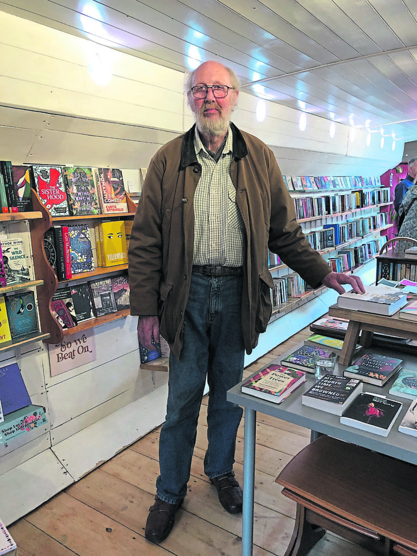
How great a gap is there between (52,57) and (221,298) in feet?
4.17

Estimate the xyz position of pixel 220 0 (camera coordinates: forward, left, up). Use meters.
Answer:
(1.75, -0.05, 1.13)

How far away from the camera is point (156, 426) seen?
2.66 metres

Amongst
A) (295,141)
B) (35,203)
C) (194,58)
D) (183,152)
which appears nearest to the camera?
(183,152)

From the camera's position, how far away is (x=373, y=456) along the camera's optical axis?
4.87ft

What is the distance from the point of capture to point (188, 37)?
6.89 feet

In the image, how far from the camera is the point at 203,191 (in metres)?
1.64

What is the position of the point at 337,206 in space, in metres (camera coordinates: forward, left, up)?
(5.27, -1.58, 0.88)

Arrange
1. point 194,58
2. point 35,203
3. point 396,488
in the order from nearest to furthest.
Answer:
point 396,488
point 35,203
point 194,58

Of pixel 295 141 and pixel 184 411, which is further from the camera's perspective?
pixel 295 141

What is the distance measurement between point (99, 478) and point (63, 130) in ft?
5.70

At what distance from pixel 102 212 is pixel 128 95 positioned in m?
0.64

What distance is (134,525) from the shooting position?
1.87 meters

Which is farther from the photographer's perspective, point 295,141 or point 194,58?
point 295,141

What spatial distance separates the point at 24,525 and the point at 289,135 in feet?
11.4

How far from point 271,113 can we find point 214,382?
99.2 inches

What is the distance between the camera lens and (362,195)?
6207 mm

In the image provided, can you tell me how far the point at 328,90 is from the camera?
341 centimetres

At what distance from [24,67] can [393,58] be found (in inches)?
86.7

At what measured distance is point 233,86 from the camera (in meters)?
1.70

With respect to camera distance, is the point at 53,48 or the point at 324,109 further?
the point at 324,109

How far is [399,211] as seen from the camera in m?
5.35

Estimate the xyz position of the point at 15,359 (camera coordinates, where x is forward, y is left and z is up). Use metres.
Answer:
(2.12, 0.95, -0.40)
